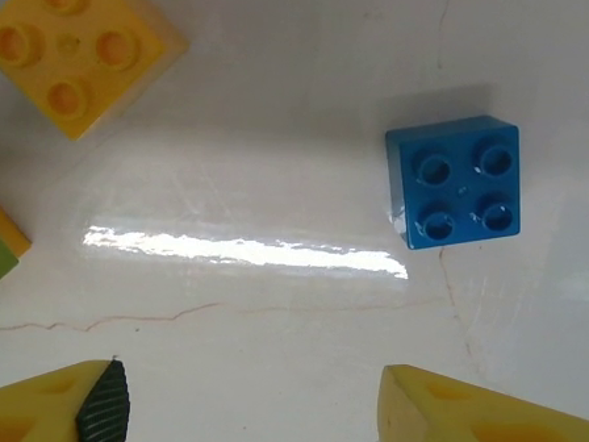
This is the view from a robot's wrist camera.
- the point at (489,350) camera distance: 0.188 metres
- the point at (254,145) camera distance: 0.158 metres
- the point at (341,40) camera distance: 0.149 metres
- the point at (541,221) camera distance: 0.172 metres
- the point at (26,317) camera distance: 0.176 metres
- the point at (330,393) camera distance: 0.192 metres
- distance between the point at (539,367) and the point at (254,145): 0.128 metres
